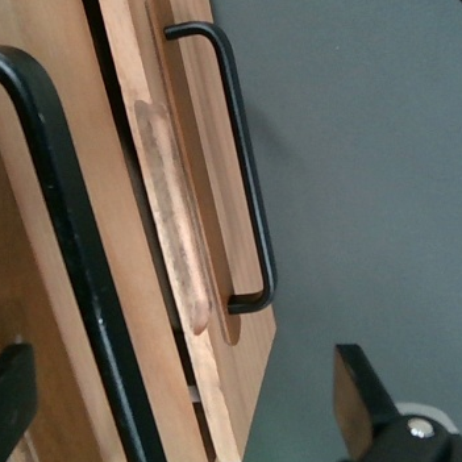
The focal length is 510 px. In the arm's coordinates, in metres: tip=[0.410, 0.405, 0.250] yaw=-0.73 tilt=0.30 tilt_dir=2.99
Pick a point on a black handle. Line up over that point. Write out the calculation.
Black handle: pixel (61, 219)
Spot straight below the gripper: (254, 208)
Offset right in the image: about -0.026 m
Offset up in the image: about 0.047 m, after correcting for the viewing angle (in raw pixels, the point is below the landing spot)
Image right, in the arm's axes = (cos(yaw), sin(yaw)) = (cos(-0.73), sin(-0.73)) = (0.745, -0.667)
Image up, in the arm's axes = (-sin(yaw), cos(yaw)) = (0.667, 0.745)
Move = offset right * image right + offset up * image up = -0.026 * (0.745, -0.667) + 0.047 * (0.667, 0.745) = (0.012, 0.052) m
Goal = tip + move = (0.410, 0.405) + (0.012, 0.052) = (0.422, 0.457) m
Length of the move = sqrt(0.012^2 + 0.052^2) = 0.053 m
Lined up before the move (within 0.02 m)? 0.053 >= 0.02, so no
